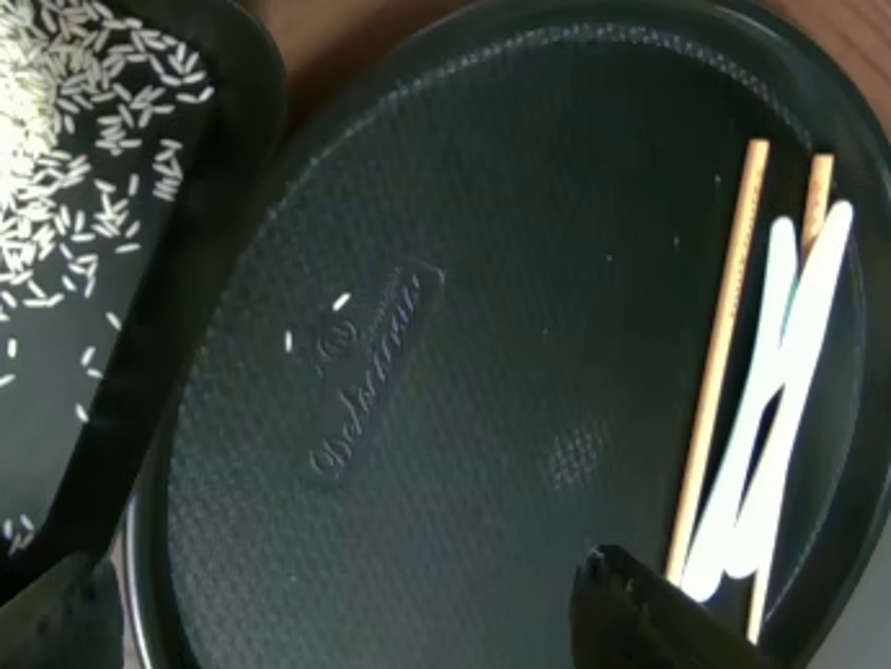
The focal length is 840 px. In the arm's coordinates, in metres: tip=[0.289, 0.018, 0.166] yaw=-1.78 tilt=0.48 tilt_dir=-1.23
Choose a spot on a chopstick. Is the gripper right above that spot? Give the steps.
Chopstick: at (747, 202)
Going straight down, the gripper lands at: (109, 295)
Gap right in the picture ≈ 0.252 m
Gap up in the picture ≈ 0.021 m
Picture right, in the arm's axes = (cos(yaw), sin(yaw)) = (cos(-1.78), sin(-1.78)) = (-0.208, -0.978)
Picture up, in the arm's axes = (-sin(yaw), cos(yaw)) = (0.978, -0.208)
Move = gap right · picture right + gap up · picture up = 0.252 · (-0.208, -0.978) + 0.021 · (0.978, -0.208) = (-0.032, -0.251) m
New position = tip + move = (0.289, 0.018) + (-0.032, -0.251) = (0.257, -0.233) m
Distance to move = √((-0.032)² + (-0.251)²) = 0.253 m
Lined up (within 0.02 m)? 0.253 ≥ 0.02, so no
